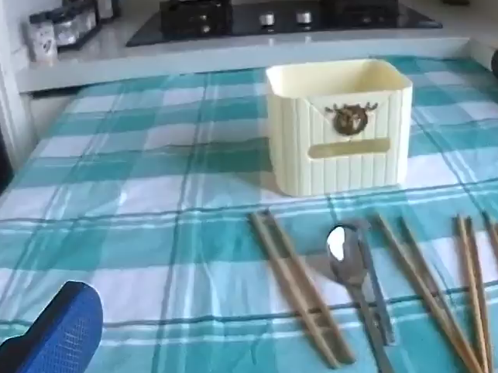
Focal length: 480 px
Would a 30 cm gap between the fingers be wide enough for the cream utensil box at (337, 118)? (yes/no)
=> Yes.
Keeping the camera still, which direction would the cream utensil box at (337, 118) have to move to be centred left-to-right in the image? Answer left or right.
=> Left.
